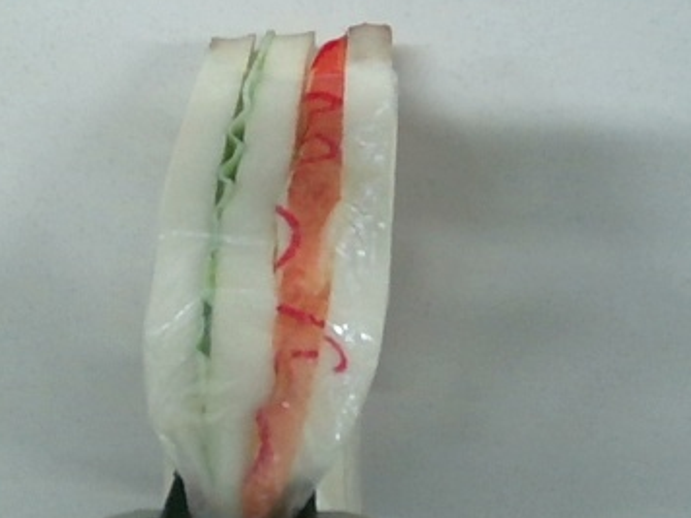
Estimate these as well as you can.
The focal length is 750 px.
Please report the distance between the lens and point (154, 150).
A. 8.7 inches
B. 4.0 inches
A
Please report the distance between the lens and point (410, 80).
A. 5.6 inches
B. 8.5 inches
B
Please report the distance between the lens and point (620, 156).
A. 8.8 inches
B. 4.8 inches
A
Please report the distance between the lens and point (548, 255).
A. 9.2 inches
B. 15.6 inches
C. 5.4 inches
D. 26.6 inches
A
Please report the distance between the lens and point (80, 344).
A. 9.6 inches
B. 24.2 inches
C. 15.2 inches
A
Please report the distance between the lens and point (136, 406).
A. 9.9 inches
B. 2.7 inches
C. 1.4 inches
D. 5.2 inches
A
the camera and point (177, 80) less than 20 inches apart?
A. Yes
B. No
A
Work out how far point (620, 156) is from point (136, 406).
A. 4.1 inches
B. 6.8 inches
B
